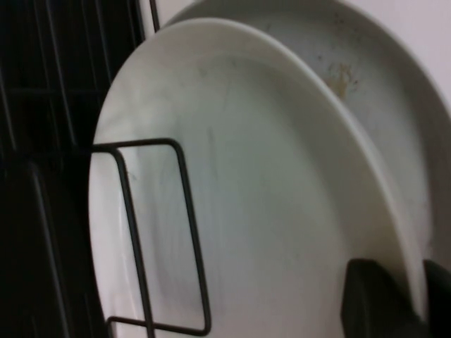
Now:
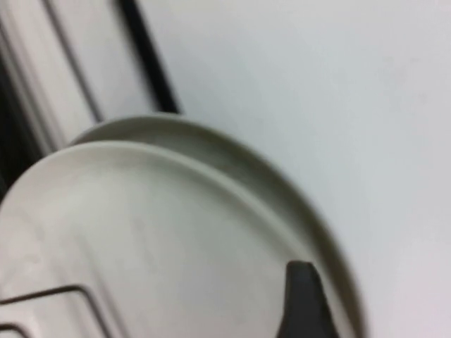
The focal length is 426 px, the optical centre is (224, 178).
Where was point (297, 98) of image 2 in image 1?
[433, 16]
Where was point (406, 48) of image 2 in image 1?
out of view
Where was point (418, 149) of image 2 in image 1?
out of view
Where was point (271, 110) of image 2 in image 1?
[400, 23]
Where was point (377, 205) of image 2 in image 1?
out of view
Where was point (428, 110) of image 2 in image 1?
out of view
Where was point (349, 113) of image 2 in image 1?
out of view
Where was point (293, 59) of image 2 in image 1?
out of view
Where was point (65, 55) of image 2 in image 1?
out of view
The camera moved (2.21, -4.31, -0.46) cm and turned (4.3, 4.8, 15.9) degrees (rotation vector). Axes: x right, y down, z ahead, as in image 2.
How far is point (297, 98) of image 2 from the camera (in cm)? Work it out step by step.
Match in image 1: (433, 16)
Lens distortion: small
With the camera's turn undone = (433, 16) rotated by (-4.3, -4.8, -15.9) degrees = (341, 13)
Shift in y = 13 - 98 = -85 px
Pixels from centre = 13 - 178 = -165 px
Depth = (focal length · move down - pixels from centre · move ahead) / shift = (426 · (-4.31) - (-165) · (-0.46)) / (-85) = (-1836.06 - 75.9) / (-85) = -1911.96 / (-85) = 22.5 cm
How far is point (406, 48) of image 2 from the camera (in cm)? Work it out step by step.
Match in image 1: out of view, so can't triangulate
Depth by eye ≈ 19.4 cm
